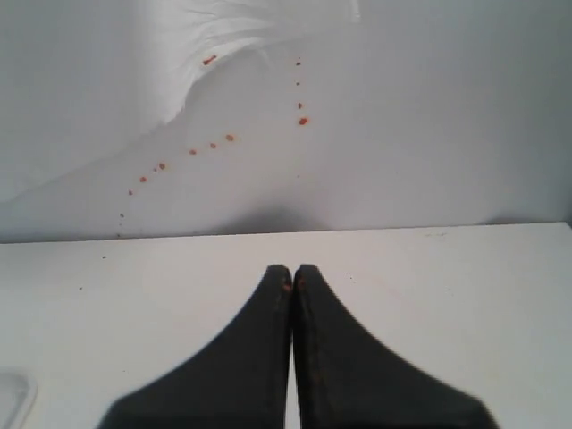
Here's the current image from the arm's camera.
Can you tell if the point at <433, 357> is closer to the camera than the point at <219, 158>?
Yes

Under 0.7 meters from the camera, the point at <189, 136>?
Yes

How far back from the lens is the point at <463, 228>?
~0.529 meters

Between the point at <141, 290> and the point at <176, 76>, which is further from where the shot was taken?
The point at <141, 290>

distance from camera to the point at <27, 213>?
~0.525 meters

I want to know how far the point at <141, 290> is from the point at <463, 228>.
~0.373 meters

